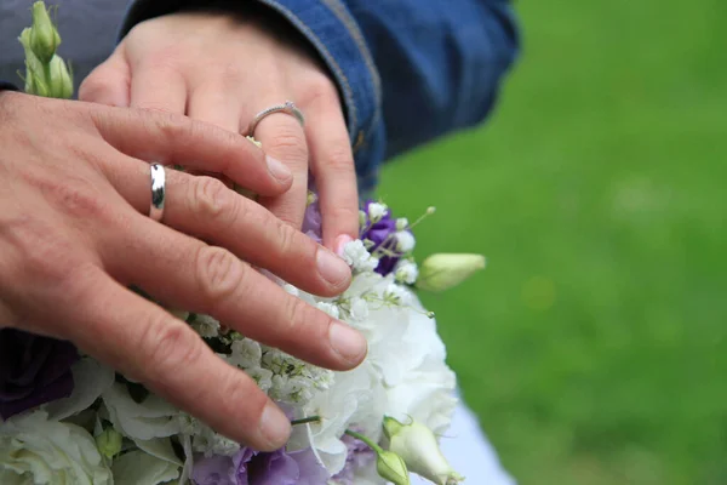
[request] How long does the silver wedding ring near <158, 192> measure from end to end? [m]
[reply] 0.020 m.
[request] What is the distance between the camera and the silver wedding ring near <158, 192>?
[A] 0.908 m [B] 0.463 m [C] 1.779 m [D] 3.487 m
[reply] [B] 0.463 m
